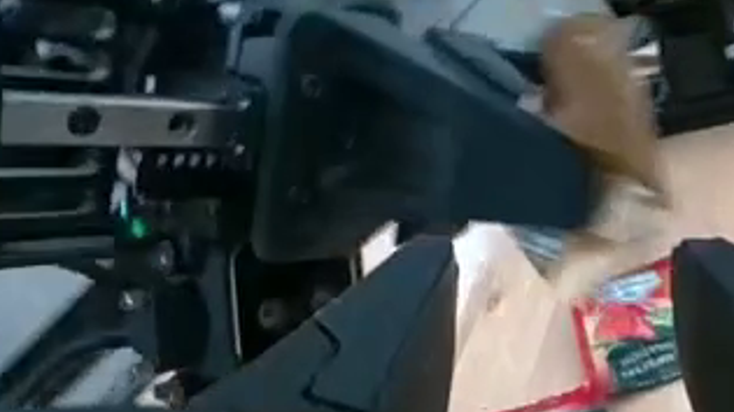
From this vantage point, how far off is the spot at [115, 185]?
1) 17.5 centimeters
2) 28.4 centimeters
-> 1)
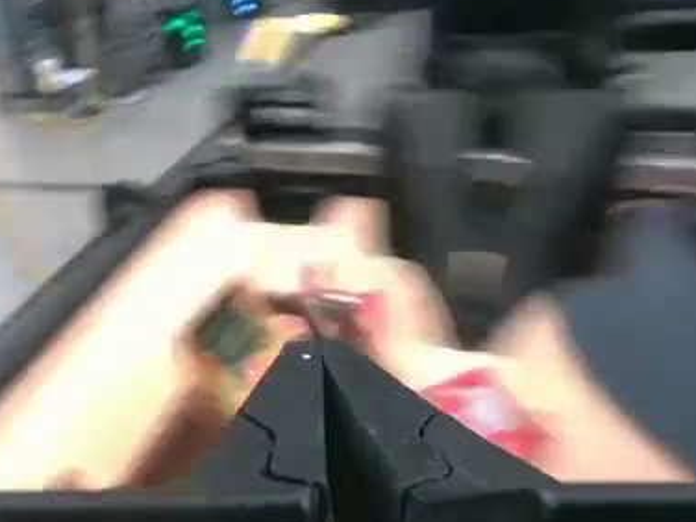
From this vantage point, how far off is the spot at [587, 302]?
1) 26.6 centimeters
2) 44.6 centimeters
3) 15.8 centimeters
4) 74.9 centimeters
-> 2)
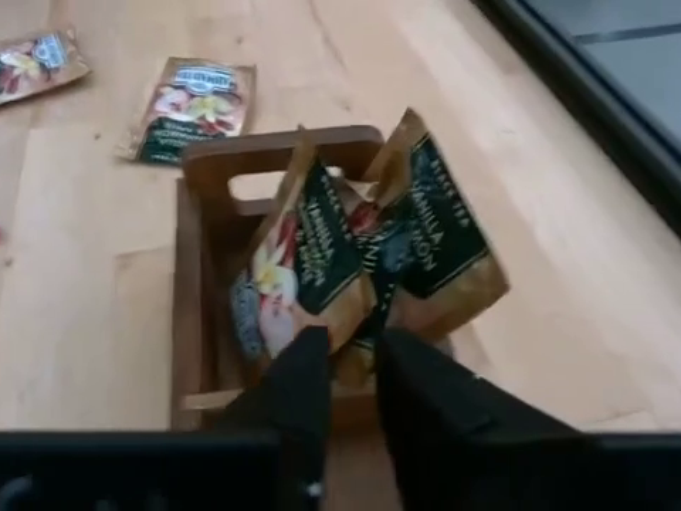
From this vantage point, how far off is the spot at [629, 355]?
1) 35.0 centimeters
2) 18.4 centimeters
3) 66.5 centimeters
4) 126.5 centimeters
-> 2)
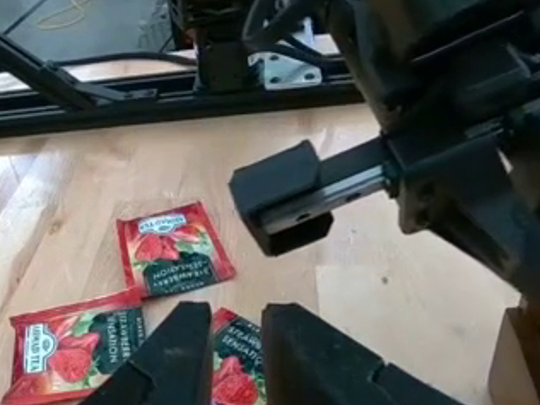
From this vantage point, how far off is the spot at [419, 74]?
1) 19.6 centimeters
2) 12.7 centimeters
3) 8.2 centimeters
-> 1)
